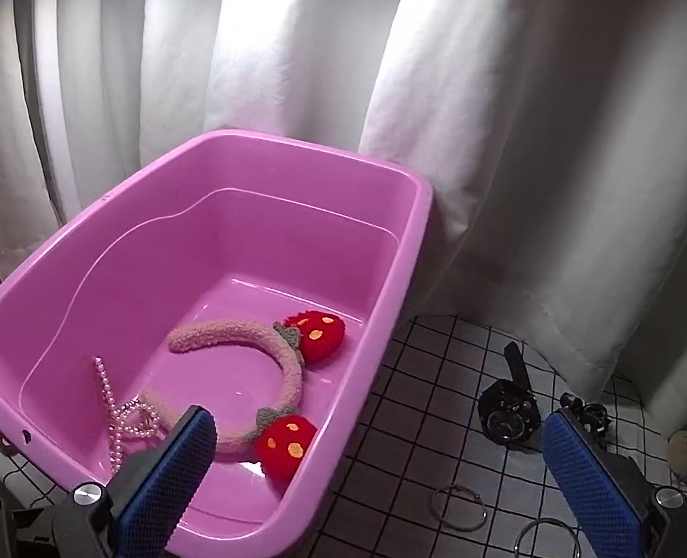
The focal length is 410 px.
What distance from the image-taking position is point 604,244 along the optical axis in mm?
332

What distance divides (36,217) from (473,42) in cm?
51.2

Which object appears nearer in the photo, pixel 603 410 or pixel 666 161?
pixel 666 161

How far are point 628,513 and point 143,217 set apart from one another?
15.09 inches

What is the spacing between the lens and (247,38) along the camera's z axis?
34.1 centimetres

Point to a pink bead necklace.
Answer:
(127, 421)

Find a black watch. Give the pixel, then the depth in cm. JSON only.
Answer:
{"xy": [505, 416], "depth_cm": 35.7}

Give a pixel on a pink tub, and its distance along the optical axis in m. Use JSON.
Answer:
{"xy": [406, 249], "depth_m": 0.278}

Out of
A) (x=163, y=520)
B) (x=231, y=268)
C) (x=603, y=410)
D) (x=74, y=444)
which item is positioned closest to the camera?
(x=163, y=520)

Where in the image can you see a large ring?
(547, 551)

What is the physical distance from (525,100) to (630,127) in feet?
0.337

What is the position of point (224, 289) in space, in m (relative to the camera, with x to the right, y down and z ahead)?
(-0.147, 0.012, 0.488)

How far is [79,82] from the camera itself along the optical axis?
371mm

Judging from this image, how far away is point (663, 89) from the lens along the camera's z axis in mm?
238

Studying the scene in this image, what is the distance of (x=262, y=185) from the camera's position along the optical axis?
0.427 m

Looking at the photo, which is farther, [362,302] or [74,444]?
[362,302]

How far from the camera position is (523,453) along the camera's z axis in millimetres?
363

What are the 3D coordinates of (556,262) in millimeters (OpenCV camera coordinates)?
(234, -20, 407)

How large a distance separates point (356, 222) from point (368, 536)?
29.9 cm

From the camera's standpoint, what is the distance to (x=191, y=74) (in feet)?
1.472

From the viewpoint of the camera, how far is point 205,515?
0.289 m

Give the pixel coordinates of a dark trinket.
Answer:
(582,409)

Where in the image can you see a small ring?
[459, 508]
